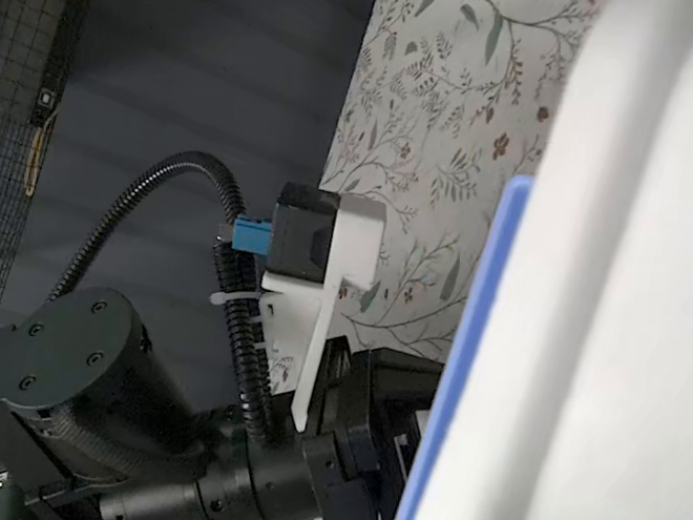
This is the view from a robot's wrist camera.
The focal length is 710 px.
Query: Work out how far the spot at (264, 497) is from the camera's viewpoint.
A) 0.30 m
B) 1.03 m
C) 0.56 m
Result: A)
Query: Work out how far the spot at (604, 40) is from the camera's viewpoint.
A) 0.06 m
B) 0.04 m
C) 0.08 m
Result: C)
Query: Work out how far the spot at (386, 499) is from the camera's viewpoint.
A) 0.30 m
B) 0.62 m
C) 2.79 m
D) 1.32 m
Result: A)
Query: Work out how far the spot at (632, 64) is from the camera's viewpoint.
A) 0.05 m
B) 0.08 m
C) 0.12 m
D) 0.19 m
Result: B)
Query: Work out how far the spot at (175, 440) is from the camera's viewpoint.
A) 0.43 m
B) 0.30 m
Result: B)
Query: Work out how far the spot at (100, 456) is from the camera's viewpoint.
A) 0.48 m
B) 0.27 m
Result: B)
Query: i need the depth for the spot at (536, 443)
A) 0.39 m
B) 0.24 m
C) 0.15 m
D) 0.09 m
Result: D)
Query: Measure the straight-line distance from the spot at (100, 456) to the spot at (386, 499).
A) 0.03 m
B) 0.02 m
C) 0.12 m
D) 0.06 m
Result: C)
